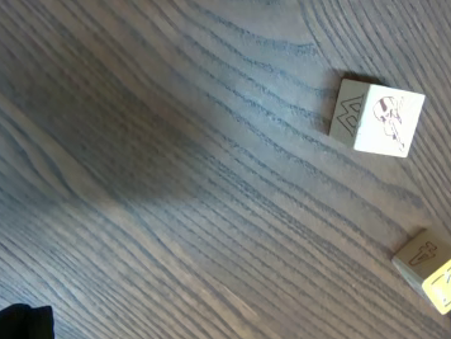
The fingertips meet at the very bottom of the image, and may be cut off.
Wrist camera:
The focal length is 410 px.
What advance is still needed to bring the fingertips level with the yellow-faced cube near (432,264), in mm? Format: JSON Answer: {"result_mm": 115}
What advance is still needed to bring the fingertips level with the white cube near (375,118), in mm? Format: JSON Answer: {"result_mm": 111}
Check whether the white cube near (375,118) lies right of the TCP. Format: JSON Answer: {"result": true}
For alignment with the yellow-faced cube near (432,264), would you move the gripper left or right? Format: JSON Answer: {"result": "right"}
